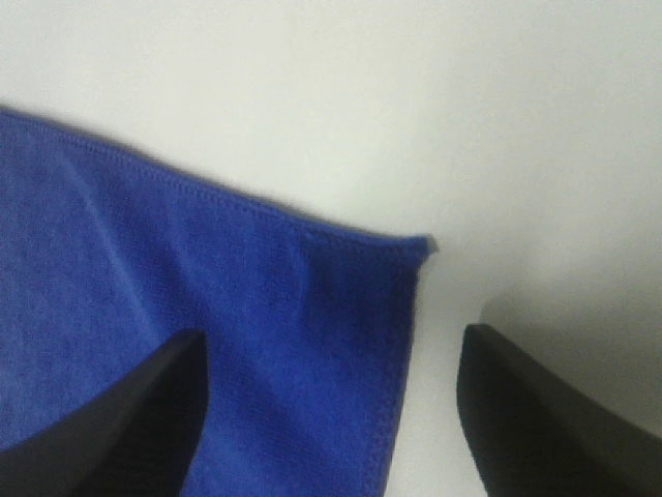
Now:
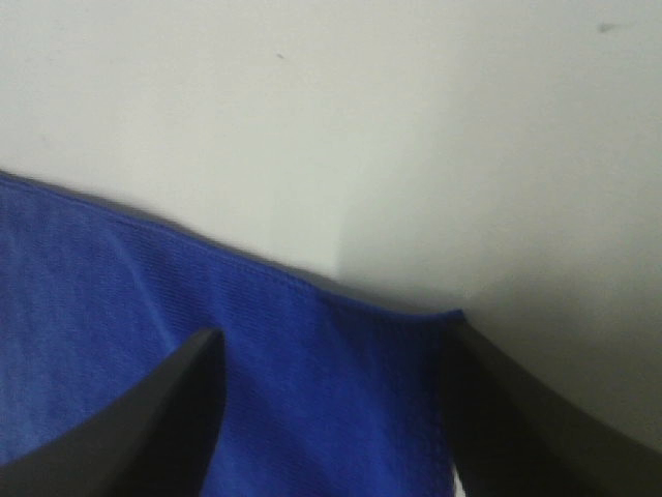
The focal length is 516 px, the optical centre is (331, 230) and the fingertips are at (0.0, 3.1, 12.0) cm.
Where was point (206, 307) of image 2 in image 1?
[163, 232]
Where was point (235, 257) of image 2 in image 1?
[195, 184]
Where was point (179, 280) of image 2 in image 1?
[134, 206]
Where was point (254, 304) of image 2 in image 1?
[215, 229]
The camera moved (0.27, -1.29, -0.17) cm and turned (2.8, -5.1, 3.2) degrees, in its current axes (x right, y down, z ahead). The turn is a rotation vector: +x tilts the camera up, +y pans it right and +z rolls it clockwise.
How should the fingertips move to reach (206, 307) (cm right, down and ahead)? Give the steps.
Same point in image 1: (163, 232)
Lens distortion: small
With the camera's turn undone = (163, 232) rotated by (-2.8, 5.1, -3.2) degrees = (213, 265)
Shift in y = 265 - 307 = -42 px
Pixels from centre = 265 - 230 = 35 px
Depth = (focal length * move down - pixels from centre * move ahead) / shift = (516 * (-1.29) - 35 * (-0.17)) / (-42) = (-665.64 - (-5.95)) / (-42) = -659.69 / (-42) = 15.7 cm
Right of the camera = (x - centre x) * depth / focal length = (206 - 331) * 15.7 / 516 = -3.8 cm
Down from the camera = (y - centre y) * depth / focal length = (307 - 230) * 15.7 / 516 = 2.3 cm
From the fingertips = (right, down, depth) - fingertips = (-3.8, 2.3, 15.7) - (0.0, 3.1, 12.0) = (-3.8, -0.8, 3.7) cm
Would the fingertips close on that exact spot? no
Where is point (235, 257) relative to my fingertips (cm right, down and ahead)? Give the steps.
Same point in image 1: (195, 184)
Lens distortion: small
With the camera's turn undone = (195, 184) rotated by (-2.8, 5.1, -3.2) degrees = (242, 216)
Shift in y = 216 - 257 = -41 px
Pixels from centre = 216 - 230 = -14 px
Depth = (focal length * move down - pixels from centre * move ahead) / shift = (516 * (-1.29) - (-14) * (-0.17)) / (-41) = (-665.64 - 2.38) / (-41) = -668.02 / (-41) = 16.3 cm
Right of the camera = (x - centre x) * depth / focal length = (235 - 331) * 16.3 / 516 = -3.0 cm
Down from the camera = (y - centre y) * depth / focal length = (257 - 230) * 16.3 / 516 = 0.9 cm
From the fingertips = (right, down, depth) - fingertips = (-3.0, 0.9, 16.3) - (0.0, 3.1, 12.0) = (-3.0, -2.2, 4.3) cm
Would the fingertips close on that exact spot? no
